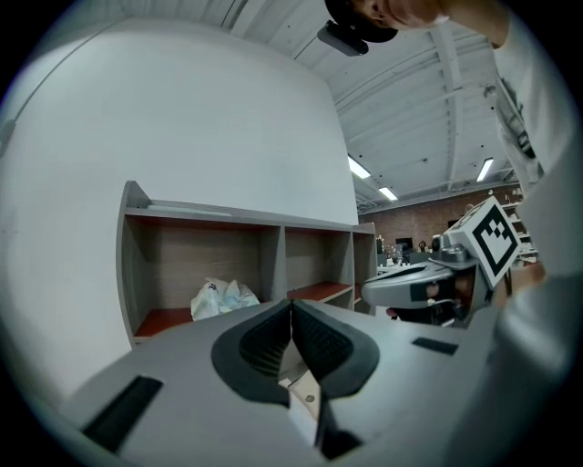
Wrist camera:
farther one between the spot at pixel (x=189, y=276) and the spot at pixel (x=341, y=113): The spot at pixel (x=341, y=113).
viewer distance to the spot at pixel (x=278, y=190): 49 cm.
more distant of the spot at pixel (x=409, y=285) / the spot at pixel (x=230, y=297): The spot at pixel (x=230, y=297).
